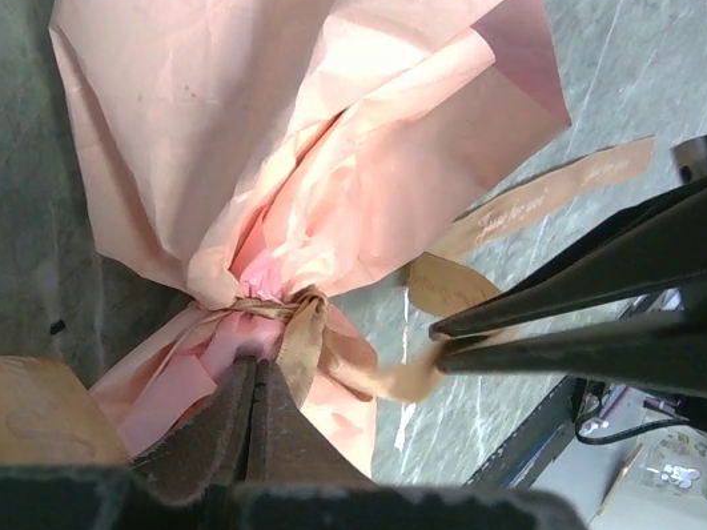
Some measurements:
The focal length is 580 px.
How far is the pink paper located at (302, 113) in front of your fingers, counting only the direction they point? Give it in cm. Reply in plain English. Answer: About 3.3 centimetres.
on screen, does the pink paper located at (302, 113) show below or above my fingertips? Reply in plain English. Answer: In the image, the pink paper located at (302, 113) is above the fingertips.
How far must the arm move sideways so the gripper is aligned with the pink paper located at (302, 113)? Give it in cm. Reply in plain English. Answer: Looks like 1.0 centimetres to the right.
